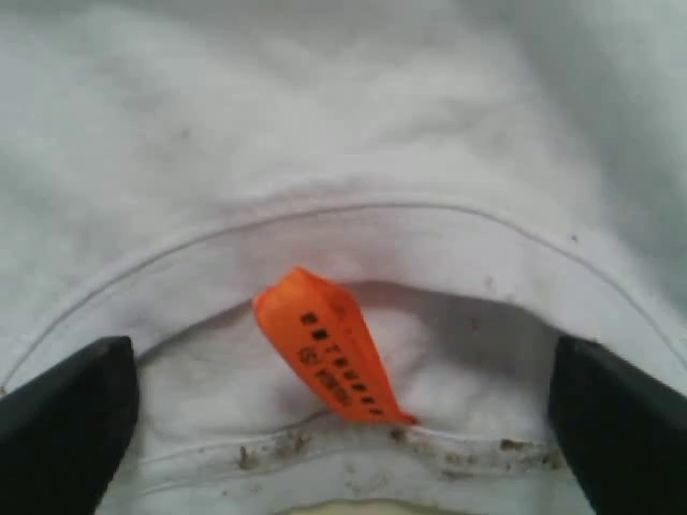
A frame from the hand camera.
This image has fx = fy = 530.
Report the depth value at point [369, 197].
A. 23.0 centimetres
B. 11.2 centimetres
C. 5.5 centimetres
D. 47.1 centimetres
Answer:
B
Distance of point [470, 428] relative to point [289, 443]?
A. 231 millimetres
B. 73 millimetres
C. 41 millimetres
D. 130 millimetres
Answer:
C
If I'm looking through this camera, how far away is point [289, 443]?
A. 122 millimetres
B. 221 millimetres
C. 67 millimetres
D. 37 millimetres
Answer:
A
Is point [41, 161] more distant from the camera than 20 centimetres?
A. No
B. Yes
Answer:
A
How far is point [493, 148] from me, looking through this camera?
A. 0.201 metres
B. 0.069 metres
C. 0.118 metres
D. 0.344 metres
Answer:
C
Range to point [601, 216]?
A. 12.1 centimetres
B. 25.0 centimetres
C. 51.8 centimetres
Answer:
A
